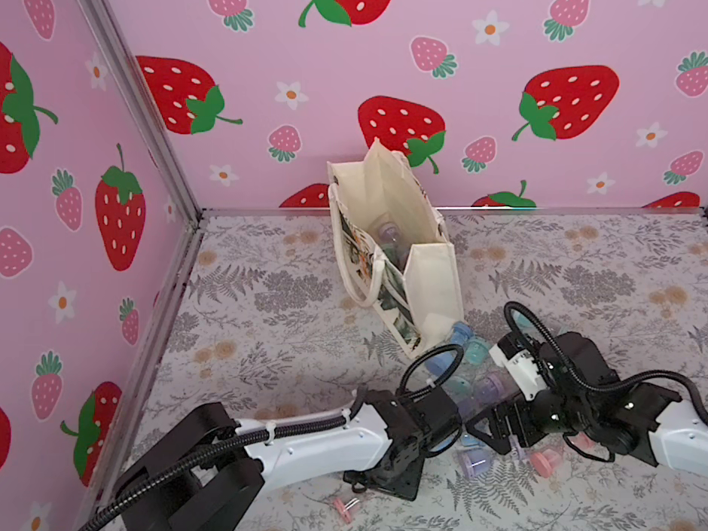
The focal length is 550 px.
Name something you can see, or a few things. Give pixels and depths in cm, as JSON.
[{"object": "lilac hourglass", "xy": [474, 462], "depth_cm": 84.7}]
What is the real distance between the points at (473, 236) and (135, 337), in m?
0.70
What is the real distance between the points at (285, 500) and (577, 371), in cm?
50.6
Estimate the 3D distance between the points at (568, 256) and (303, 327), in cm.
56.3
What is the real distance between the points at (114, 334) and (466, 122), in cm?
77.2
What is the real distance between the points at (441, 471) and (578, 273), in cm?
49.9
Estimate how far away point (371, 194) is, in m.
1.03
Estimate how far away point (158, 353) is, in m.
1.03
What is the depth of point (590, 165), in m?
1.19
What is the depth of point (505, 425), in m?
0.73
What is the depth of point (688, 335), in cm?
103.8
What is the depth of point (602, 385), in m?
0.64
